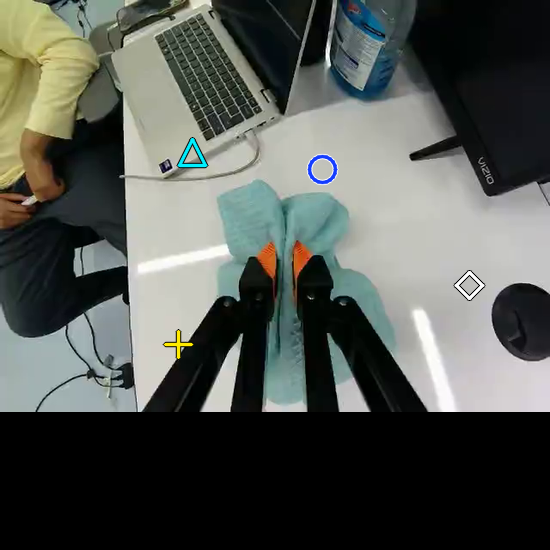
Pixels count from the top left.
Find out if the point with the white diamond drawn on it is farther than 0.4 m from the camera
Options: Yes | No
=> No
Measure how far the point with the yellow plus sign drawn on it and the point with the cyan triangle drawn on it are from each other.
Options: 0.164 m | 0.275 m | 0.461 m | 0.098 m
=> 0.275 m
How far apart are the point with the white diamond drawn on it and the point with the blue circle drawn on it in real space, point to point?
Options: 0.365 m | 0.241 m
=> 0.241 m
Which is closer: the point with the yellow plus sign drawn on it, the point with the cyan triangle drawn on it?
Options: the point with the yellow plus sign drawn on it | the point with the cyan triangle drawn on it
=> the point with the yellow plus sign drawn on it
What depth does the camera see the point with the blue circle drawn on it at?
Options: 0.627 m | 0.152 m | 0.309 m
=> 0.309 m
